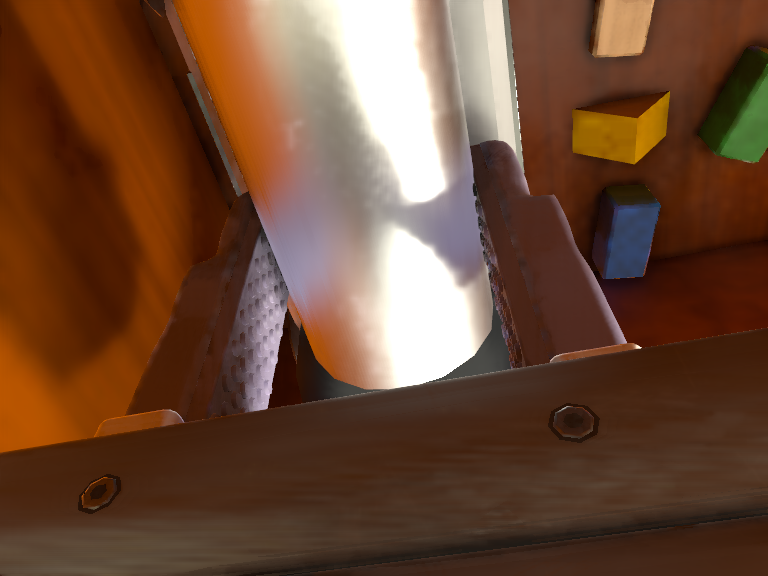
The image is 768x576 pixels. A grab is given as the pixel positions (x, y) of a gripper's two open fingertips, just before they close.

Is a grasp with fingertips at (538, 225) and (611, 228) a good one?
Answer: No

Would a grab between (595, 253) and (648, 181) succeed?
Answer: No

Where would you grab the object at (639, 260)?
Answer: [[564, 232], [674, 214]]

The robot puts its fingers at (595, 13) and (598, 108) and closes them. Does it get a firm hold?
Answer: No

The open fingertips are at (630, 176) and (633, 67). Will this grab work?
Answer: Yes

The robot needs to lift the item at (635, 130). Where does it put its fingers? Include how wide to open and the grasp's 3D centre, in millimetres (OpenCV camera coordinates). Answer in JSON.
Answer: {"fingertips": [[621, 164], [625, 85]], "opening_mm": 53, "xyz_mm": [151, -102, 383]}

